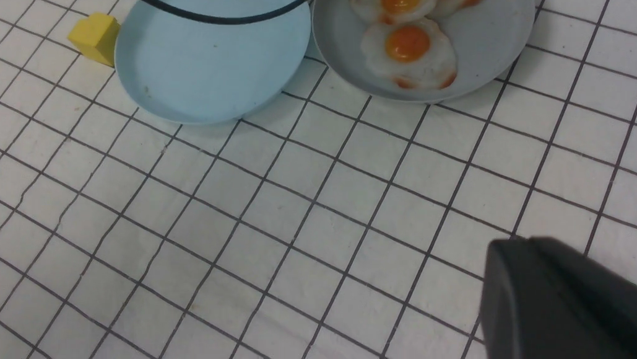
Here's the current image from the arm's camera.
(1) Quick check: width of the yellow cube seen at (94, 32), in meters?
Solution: 0.040 m.
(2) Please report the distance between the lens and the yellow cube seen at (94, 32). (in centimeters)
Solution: 52.8 cm.
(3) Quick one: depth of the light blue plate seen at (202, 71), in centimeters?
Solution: 52.6 cm.
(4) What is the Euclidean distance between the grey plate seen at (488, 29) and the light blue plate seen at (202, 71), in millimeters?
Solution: 258 mm.
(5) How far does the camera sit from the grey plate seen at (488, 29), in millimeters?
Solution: 483 mm.
